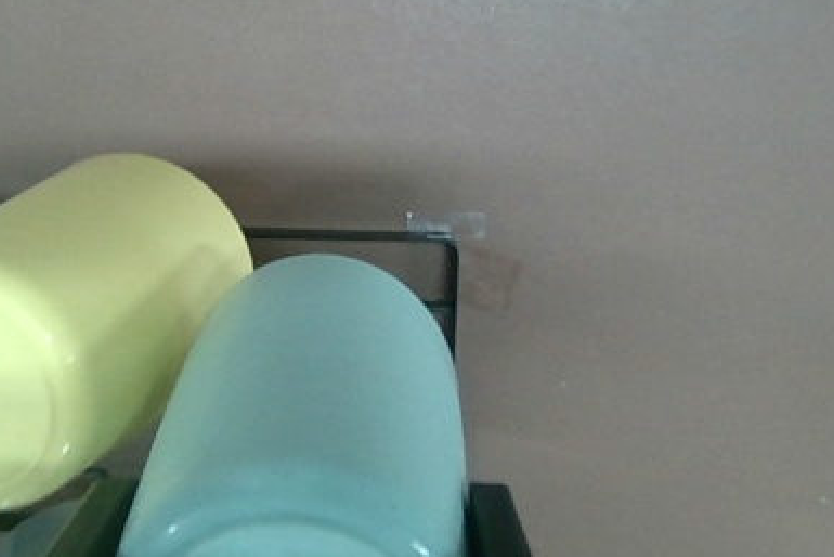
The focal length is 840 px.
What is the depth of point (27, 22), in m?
0.315
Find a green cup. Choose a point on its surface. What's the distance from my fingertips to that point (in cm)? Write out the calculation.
Where the fingertips would meet: at (307, 523), depth ≈ 16.4 cm
Green cup: at (293, 506), depth ≈ 11.9 cm
Ahead = object depth − fingertip depth = 11.9 − 16.4 = -4.5 cm
Right of the fingertips ≈ 0.1 cm
Down from the fingertips ≈ -1.9 cm
Distance = √(ahead² + right² + down²) = √((-4.5)² + 0.1² + (-1.9)²) = 4.9 cm
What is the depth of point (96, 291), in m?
0.181
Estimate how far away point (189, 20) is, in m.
0.314
